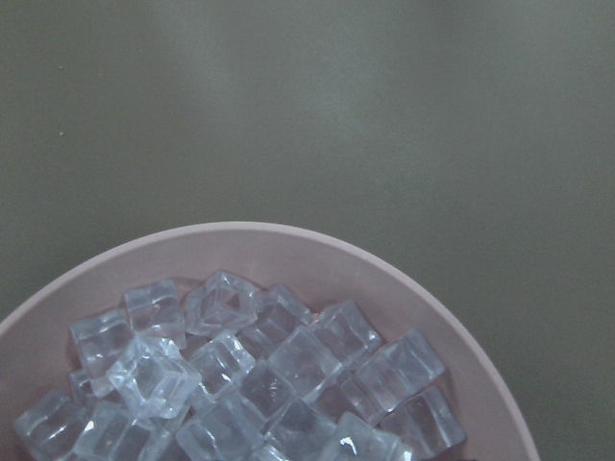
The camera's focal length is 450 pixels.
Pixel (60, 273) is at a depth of 26.1 cm.
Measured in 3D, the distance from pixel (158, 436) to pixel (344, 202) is 17.4 cm.
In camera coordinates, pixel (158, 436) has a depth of 17.1 cm.
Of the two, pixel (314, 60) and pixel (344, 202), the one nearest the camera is pixel (344, 202).
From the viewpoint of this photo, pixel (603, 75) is 34.8 cm away.
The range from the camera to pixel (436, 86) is 33.2 cm.
